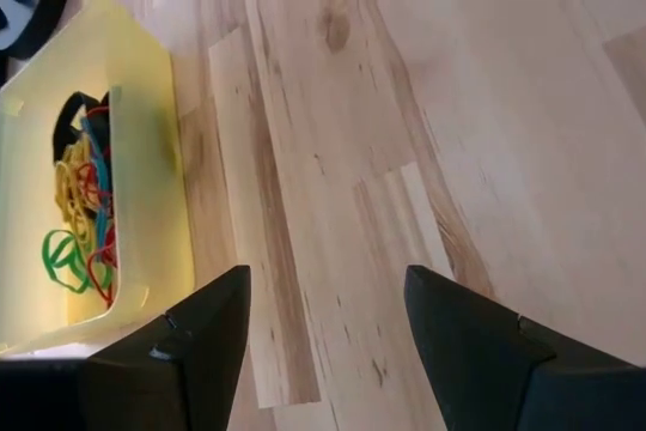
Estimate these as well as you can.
Give the straight-line distance between the yellow bin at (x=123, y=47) and the tool tip. I need it in cm. Number only.
27.1
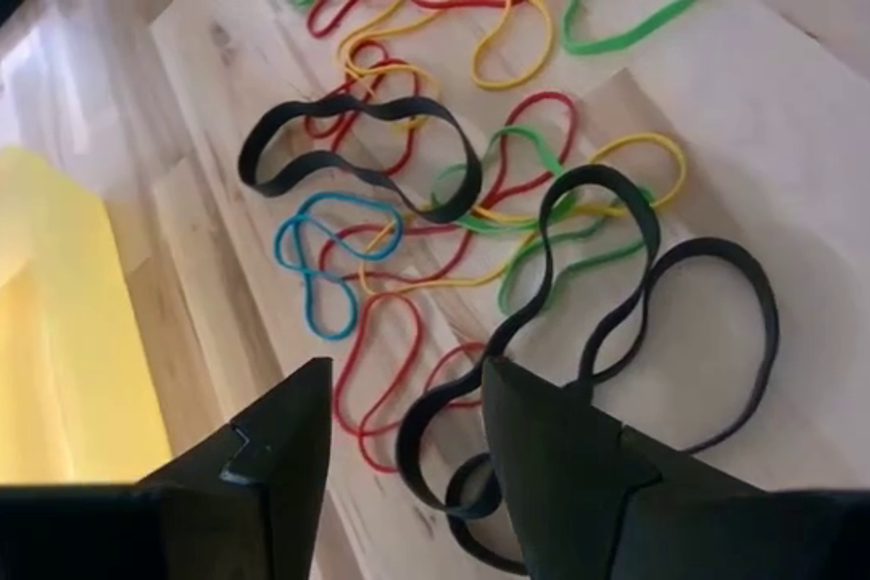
Give the straight-line distance between the yellow bin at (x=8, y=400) and the tool tip. I need it in cm. Number only.
36.1
